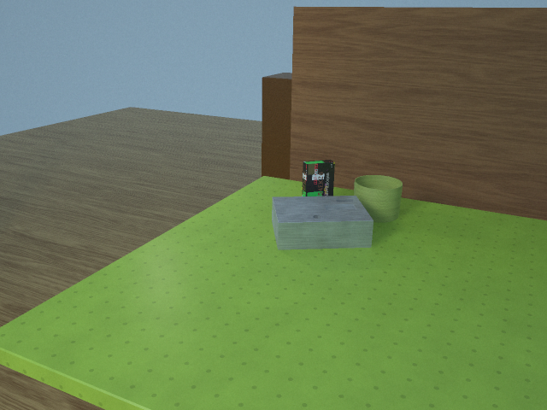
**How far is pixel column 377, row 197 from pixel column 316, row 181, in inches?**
6

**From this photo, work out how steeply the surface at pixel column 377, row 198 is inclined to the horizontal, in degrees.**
89

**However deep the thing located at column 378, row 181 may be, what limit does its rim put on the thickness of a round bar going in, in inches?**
4

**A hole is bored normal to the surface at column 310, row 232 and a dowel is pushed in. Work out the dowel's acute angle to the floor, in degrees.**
0

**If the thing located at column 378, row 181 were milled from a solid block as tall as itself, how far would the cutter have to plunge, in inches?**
3

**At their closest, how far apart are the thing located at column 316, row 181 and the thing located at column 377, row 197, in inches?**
2

